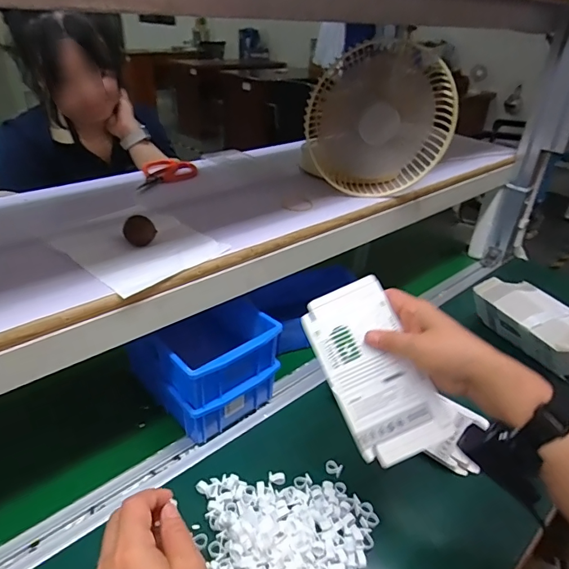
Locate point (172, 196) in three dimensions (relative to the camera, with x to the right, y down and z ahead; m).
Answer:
(-0.149, -0.117, 0.580)

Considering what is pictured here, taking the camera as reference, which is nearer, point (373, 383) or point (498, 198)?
point (373, 383)

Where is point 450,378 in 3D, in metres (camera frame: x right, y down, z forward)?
(0.151, 0.086, 0.397)

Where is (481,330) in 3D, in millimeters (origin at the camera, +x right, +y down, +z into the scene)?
(368, 85, 812)

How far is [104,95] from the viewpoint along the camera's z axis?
897 mm

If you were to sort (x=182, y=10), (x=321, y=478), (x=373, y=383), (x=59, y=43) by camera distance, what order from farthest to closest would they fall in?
(x=59, y=43) → (x=321, y=478) → (x=373, y=383) → (x=182, y=10)

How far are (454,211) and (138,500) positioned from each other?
86.5 centimetres

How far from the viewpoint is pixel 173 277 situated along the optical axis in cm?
41.7

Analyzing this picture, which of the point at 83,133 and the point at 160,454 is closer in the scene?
the point at 160,454

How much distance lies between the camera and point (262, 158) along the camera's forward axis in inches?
27.28

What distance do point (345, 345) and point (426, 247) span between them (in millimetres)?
698

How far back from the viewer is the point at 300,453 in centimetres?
51.6

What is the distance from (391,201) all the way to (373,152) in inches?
3.53

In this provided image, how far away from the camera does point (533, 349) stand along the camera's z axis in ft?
2.16

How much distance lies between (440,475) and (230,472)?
245mm

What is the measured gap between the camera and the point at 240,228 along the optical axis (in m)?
0.54

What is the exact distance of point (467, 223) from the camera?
37.77 inches

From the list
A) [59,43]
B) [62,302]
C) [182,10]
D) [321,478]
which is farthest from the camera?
[59,43]

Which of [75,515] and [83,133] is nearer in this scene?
[75,515]

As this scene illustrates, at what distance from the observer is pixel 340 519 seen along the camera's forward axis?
442 millimetres

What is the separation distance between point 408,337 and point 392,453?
11.0 cm

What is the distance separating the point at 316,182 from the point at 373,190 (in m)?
0.09

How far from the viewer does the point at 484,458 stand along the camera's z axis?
361mm
